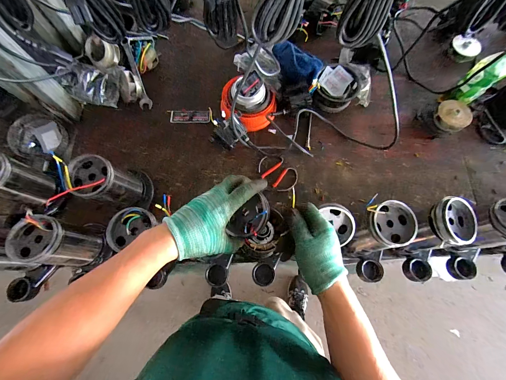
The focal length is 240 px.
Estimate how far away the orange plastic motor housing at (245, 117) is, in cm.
70.0
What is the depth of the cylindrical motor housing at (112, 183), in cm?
57.8
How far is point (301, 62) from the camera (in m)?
0.67
